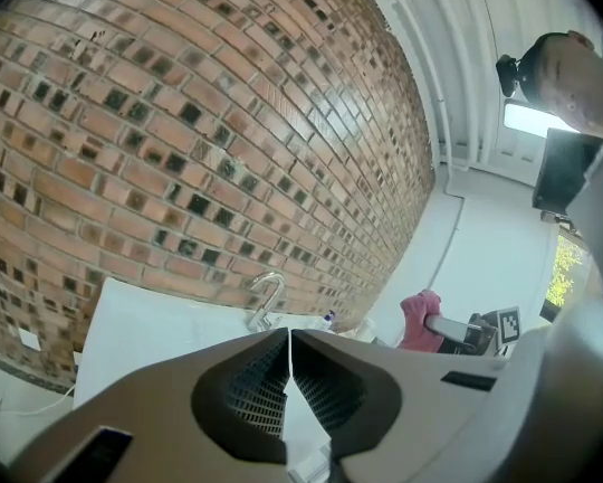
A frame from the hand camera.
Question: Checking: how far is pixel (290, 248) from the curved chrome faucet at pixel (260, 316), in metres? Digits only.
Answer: 0.283

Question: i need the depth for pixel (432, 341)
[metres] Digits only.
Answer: 0.231

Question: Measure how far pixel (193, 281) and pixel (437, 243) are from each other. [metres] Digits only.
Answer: 2.001

